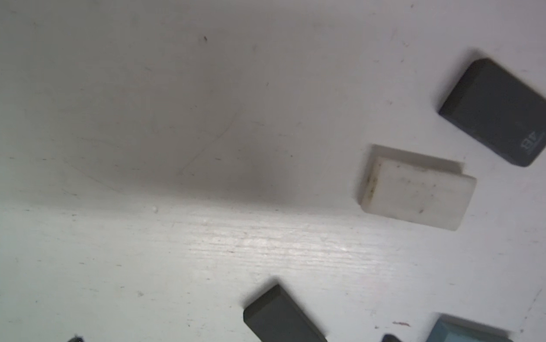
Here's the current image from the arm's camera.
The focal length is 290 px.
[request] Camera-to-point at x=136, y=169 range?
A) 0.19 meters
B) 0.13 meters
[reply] B) 0.13 meters
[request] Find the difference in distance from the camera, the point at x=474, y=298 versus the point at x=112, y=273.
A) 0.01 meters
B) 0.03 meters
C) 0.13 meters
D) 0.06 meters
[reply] B) 0.03 meters
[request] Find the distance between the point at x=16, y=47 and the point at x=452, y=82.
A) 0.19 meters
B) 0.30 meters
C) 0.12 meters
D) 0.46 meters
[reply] A) 0.19 meters
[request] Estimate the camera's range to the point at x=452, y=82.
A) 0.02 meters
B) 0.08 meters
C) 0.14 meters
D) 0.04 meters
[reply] C) 0.14 meters
